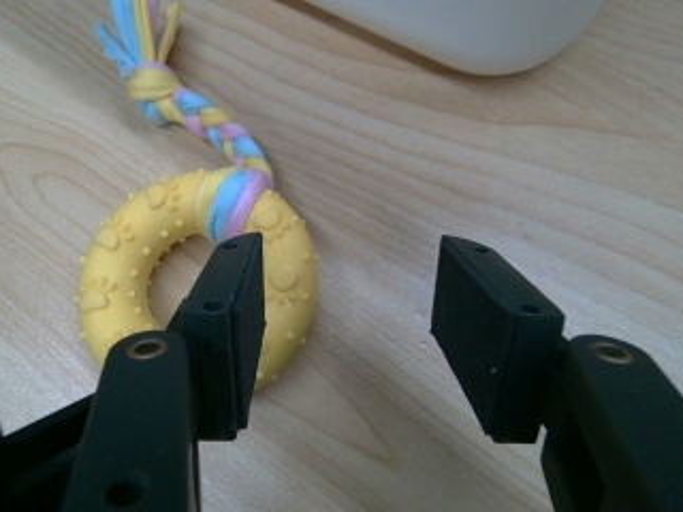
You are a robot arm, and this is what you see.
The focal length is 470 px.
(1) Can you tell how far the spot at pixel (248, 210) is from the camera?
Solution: Around 5.2 in.
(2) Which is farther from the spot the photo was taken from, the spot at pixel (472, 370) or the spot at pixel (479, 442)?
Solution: It's the spot at pixel (479, 442).
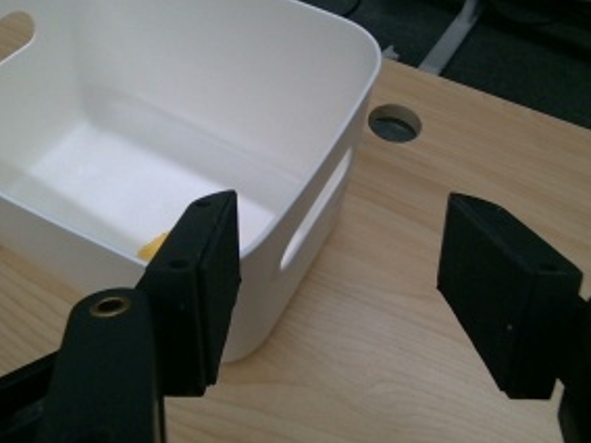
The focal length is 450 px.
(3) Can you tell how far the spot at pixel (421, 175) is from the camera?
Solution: Around 15.0 in.
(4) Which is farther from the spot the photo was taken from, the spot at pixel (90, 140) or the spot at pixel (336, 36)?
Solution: It's the spot at pixel (90, 140).
